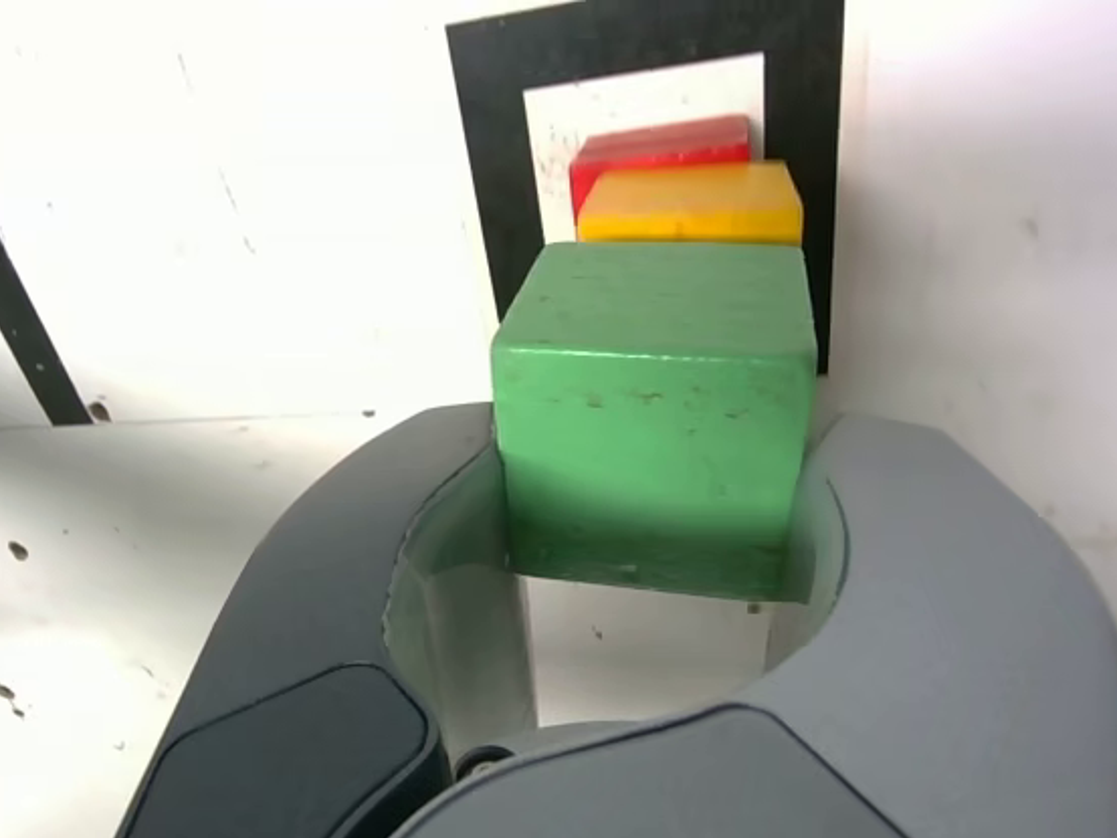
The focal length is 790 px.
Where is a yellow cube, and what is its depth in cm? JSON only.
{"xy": [693, 202], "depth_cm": 14.9}
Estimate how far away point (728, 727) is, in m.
0.063
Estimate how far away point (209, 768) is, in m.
0.069
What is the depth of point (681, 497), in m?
0.103
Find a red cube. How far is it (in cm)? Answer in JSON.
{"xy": [661, 148], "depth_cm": 18.2}
